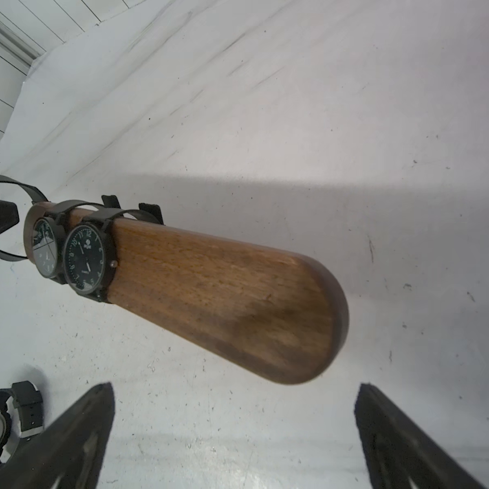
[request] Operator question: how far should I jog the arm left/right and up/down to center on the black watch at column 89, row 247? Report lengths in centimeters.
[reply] 9.8 centimetres to the left / 0.4 centimetres up.
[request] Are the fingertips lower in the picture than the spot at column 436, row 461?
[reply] No.
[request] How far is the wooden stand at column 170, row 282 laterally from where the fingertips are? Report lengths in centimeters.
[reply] 3.8 centimetres to the left.
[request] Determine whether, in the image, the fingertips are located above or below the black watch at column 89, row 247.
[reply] Below.
